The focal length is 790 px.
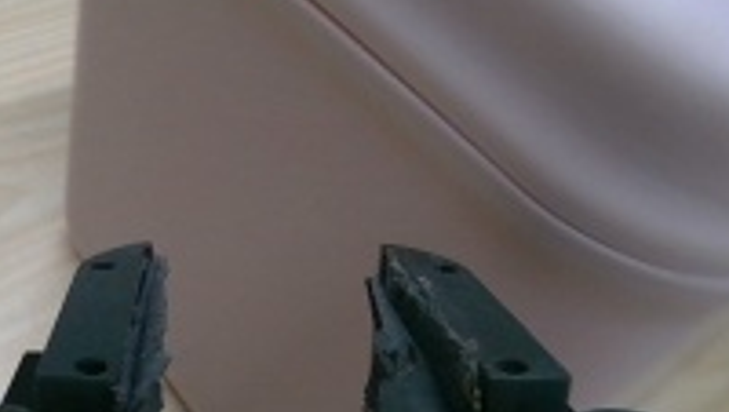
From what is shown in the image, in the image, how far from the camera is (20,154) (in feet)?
0.841

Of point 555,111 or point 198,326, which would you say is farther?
point 198,326

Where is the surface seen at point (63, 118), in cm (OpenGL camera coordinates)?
(-10.9, 3.3, -27.8)

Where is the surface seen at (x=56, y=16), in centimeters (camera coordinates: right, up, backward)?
(-12.9, 8.0, -32.1)

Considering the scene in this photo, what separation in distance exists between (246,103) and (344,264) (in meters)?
0.036

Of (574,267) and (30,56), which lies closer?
(574,267)

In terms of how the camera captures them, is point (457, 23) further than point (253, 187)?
No

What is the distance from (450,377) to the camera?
0.277ft

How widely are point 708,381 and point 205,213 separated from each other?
199 millimetres

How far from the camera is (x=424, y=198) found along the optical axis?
130mm

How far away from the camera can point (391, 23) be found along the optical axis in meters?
0.119

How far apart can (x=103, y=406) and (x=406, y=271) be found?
0.136 ft

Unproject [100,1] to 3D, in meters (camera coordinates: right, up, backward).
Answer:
(-0.059, 0.046, -0.175)

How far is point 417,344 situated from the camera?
93mm

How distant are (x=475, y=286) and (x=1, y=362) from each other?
0.154 metres

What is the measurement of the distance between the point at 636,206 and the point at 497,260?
18 millimetres

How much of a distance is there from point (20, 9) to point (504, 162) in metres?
0.269

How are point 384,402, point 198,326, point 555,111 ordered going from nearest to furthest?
point 384,402
point 555,111
point 198,326

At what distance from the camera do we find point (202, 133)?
6.46 inches

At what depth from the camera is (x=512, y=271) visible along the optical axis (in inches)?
4.51

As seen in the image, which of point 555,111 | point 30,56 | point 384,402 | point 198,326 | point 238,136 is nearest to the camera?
point 384,402

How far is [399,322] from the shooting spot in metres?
0.097

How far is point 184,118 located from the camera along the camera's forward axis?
0.548 feet
